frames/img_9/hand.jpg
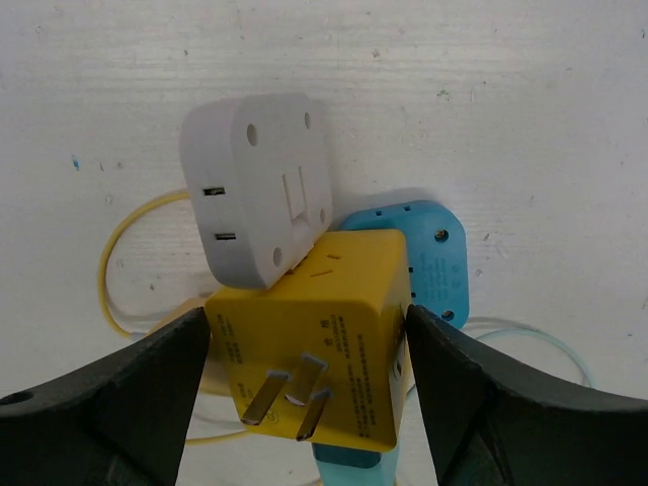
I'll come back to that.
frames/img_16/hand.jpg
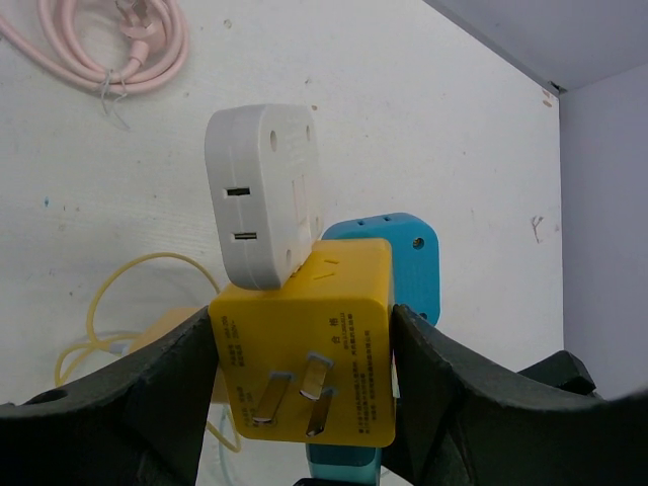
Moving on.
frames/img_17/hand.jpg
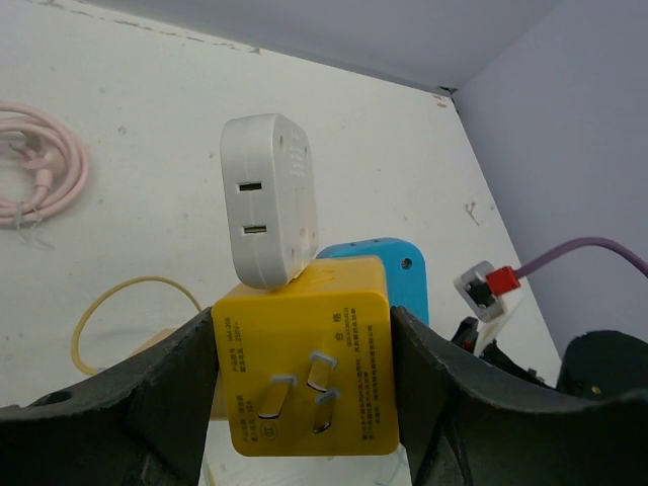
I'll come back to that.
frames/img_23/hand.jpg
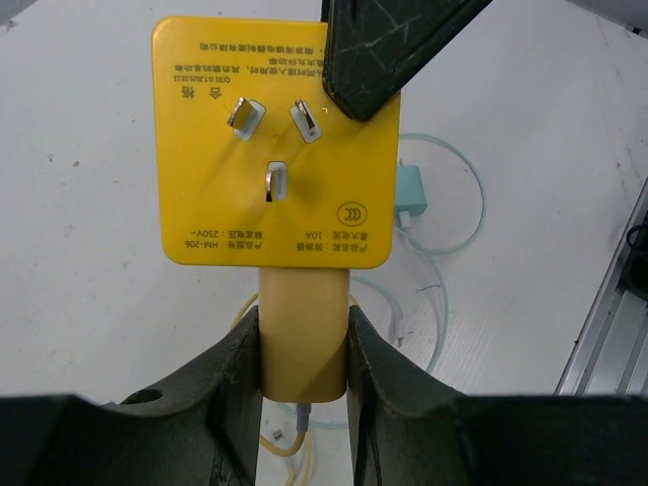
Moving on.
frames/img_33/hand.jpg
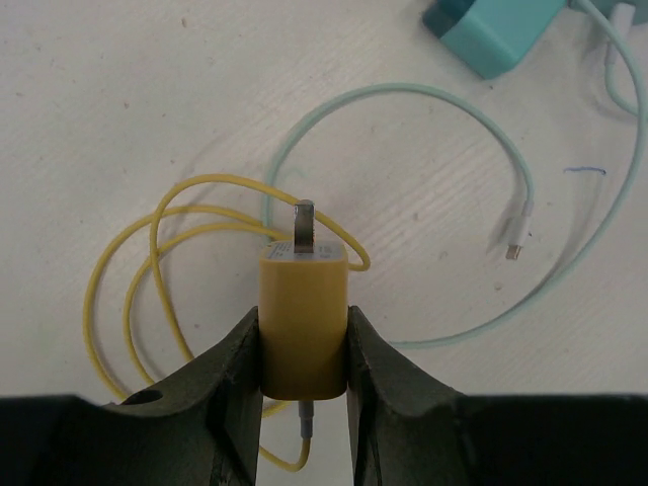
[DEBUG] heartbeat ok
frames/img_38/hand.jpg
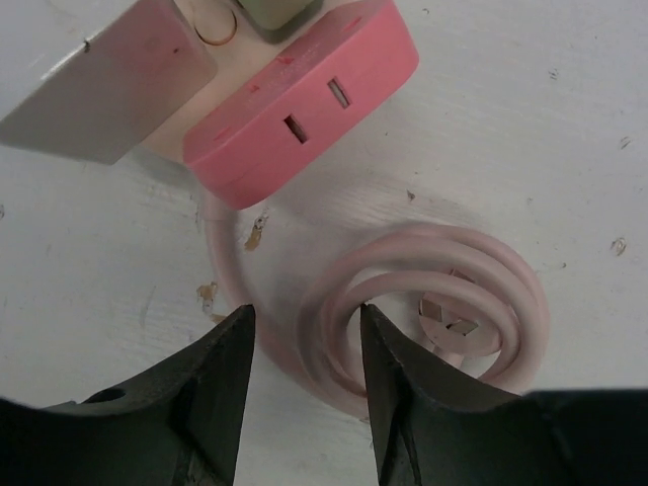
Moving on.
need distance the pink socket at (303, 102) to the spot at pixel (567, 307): 159 mm.
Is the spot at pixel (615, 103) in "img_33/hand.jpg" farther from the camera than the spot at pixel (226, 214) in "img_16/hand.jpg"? Yes.
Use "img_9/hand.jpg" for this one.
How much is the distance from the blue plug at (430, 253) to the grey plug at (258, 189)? 90 mm.
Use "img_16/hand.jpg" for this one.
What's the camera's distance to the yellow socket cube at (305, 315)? 126 mm.
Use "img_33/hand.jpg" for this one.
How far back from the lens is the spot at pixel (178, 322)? 191 mm.
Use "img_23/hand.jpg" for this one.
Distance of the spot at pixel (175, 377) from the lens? 83 mm.
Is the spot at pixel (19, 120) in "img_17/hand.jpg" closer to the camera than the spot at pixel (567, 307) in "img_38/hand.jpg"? No.
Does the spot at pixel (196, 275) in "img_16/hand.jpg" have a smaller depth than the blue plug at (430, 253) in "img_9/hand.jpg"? No.
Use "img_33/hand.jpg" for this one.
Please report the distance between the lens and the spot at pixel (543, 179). 200 mm.
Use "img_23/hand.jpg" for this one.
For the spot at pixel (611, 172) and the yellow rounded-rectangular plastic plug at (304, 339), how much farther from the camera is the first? 303 mm.
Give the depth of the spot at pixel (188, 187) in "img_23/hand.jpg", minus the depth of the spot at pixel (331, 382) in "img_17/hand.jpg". -29 mm.
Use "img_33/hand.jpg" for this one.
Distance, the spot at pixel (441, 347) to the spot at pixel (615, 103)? 153 mm.
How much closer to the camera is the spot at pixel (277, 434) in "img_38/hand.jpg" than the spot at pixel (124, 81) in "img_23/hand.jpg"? 253 mm.
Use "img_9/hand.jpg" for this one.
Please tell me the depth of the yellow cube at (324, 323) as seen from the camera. 115 mm.
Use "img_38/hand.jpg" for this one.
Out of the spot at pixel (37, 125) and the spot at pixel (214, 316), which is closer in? The spot at pixel (37, 125).
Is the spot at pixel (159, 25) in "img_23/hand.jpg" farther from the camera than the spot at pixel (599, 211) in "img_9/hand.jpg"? No.
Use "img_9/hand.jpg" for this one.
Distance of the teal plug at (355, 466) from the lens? 140 mm.
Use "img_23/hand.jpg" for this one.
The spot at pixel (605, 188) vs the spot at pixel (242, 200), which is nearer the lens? The spot at pixel (242, 200).
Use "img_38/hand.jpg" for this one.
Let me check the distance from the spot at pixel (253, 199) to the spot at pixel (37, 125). 53 mm.
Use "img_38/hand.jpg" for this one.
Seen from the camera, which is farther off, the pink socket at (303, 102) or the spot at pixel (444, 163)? The spot at pixel (444, 163).
